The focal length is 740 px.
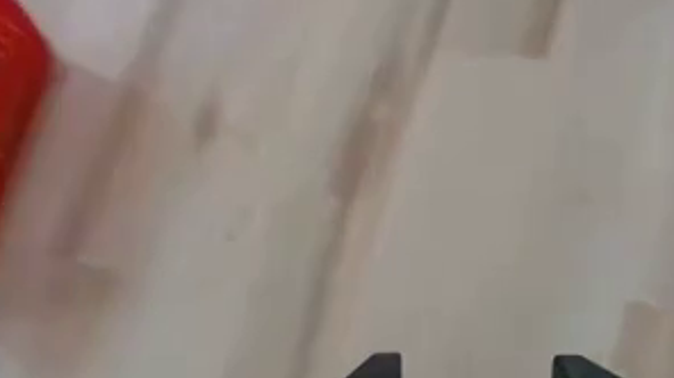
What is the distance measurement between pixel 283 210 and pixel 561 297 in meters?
0.11

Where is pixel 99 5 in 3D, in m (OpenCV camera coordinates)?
(-0.105, -0.081, 0.349)

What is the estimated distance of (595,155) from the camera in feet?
0.79

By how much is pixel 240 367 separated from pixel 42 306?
0.09 metres

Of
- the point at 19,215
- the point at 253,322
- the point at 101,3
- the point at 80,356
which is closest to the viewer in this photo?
the point at 253,322

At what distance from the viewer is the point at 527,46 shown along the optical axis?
0.866 ft

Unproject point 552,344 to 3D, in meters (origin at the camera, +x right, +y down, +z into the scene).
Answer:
(0.067, 0.049, 0.221)

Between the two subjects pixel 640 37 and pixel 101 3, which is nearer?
pixel 640 37

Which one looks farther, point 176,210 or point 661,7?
point 176,210

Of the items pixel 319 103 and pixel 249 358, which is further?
pixel 319 103

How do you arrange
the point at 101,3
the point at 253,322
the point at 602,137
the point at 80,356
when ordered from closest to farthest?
1. the point at 602,137
2. the point at 253,322
3. the point at 80,356
4. the point at 101,3

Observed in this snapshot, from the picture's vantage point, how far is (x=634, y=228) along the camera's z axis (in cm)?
22.6

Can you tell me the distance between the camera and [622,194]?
231 mm

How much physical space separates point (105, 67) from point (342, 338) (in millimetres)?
167

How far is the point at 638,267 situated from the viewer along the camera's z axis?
22.1 centimetres

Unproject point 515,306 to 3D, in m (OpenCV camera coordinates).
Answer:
(0.057, 0.038, 0.230)

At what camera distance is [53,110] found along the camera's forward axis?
335 millimetres

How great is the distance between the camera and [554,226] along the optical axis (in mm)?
235

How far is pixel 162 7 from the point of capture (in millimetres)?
335

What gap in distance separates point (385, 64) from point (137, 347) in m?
0.14

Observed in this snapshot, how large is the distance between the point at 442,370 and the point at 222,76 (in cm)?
15.1

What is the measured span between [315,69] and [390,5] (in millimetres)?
38

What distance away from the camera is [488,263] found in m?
0.24
